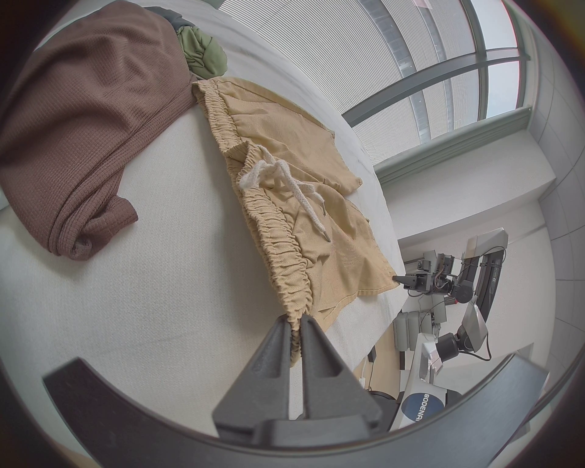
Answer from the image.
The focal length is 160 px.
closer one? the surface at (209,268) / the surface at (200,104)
surface at (209,268)
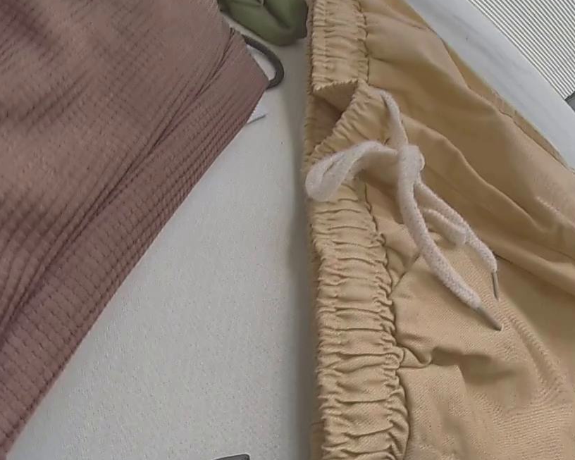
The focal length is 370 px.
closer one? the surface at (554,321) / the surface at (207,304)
surface at (207,304)
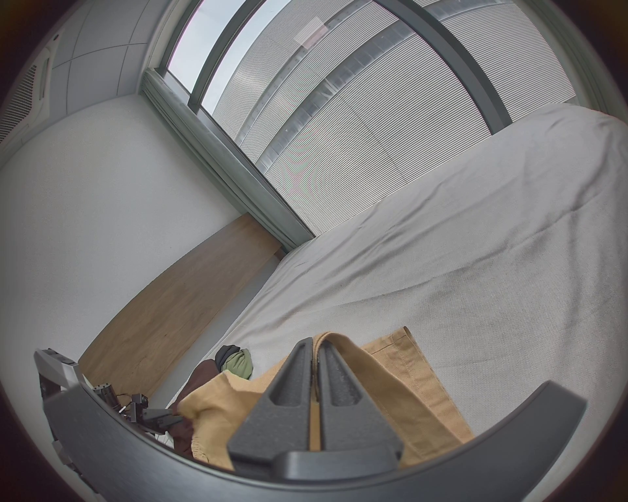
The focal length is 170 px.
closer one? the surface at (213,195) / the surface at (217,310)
surface at (217,310)
